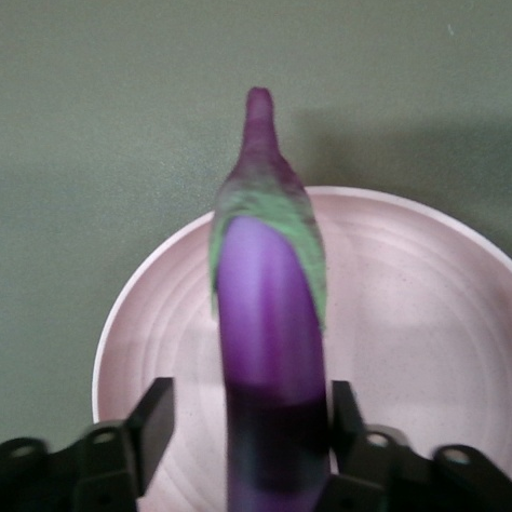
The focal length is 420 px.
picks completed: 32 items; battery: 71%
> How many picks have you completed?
32 items
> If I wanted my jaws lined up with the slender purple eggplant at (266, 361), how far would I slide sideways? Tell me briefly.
For the slender purple eggplant at (266, 361): 7 millimeters right.
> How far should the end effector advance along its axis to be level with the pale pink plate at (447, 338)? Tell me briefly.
Looks like 9 millimeters.
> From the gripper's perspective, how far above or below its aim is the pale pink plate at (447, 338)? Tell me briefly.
Estimate: 28 millimeters up.
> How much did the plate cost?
Can't tell from the photo.
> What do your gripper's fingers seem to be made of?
They look like black plastic, with metal screws.
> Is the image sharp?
No, it looks rather soft and slightly blurry.
